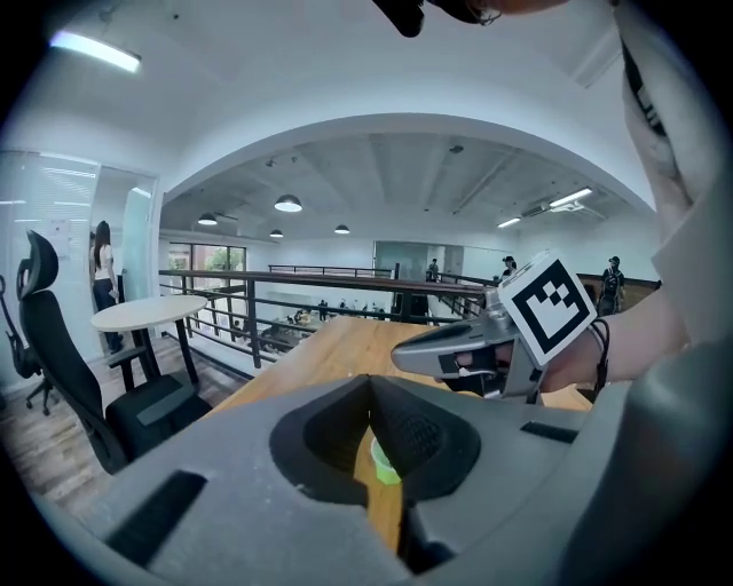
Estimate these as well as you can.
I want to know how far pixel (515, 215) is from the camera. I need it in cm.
The camera is 488.3 centimetres from pixel (515, 215).
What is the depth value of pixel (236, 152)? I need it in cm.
The camera is 115.5 centimetres from pixel (236, 152).
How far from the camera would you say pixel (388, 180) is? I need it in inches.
Its depth is about 174.9 inches.
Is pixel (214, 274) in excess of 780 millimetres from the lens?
Yes.
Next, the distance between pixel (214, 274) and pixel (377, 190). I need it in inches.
Roughly 204.7 inches.
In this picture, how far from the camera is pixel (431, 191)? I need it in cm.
That's 486.0 centimetres.
